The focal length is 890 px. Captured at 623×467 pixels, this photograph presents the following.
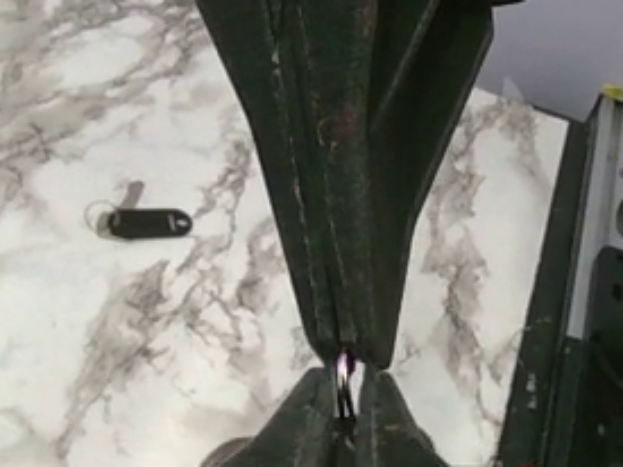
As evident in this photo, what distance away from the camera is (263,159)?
0.458 feet

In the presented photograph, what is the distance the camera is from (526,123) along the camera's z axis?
2.257 feet

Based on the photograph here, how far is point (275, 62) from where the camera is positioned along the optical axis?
13.4cm

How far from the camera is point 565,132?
68.8 cm

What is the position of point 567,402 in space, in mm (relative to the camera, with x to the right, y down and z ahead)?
(144, 94, 483)

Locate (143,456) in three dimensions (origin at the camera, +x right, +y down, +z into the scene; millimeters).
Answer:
(-78, 104, 416)

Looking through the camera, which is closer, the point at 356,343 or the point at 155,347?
the point at 356,343

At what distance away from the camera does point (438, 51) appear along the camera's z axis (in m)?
0.170

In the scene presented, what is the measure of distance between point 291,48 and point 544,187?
1.727 ft

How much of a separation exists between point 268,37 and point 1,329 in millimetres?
362

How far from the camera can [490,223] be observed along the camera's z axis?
1.935 feet

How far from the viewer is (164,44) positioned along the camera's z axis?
664mm

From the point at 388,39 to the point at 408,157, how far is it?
0.021 metres

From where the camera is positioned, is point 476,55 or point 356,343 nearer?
point 356,343

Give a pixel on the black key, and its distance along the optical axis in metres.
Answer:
(143,218), 0.525 metres

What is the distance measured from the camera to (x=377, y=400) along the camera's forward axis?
12.8 centimetres

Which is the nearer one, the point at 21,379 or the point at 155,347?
the point at 21,379
